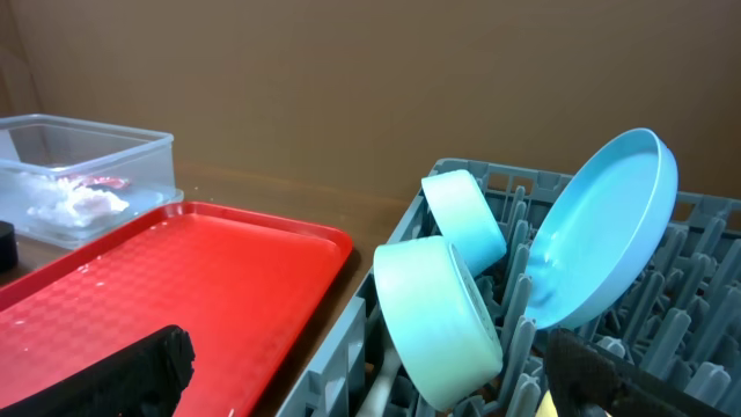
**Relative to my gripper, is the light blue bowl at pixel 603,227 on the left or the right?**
The light blue bowl at pixel 603,227? right.

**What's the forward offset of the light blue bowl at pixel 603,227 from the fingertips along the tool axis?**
About 230 mm.

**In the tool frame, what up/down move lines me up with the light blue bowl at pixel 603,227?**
Shift 86 mm down.

